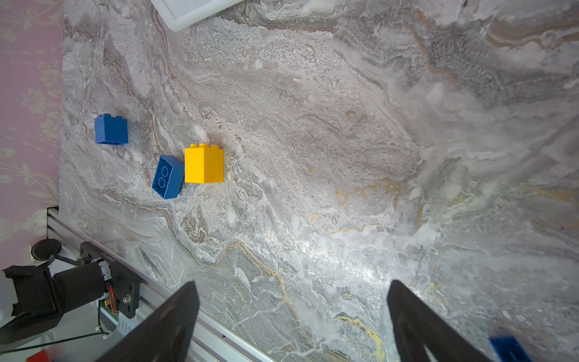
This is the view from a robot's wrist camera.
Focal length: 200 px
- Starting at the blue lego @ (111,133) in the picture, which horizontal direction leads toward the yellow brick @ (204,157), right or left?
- Right.
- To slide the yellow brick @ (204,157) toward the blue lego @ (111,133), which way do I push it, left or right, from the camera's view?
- Left.
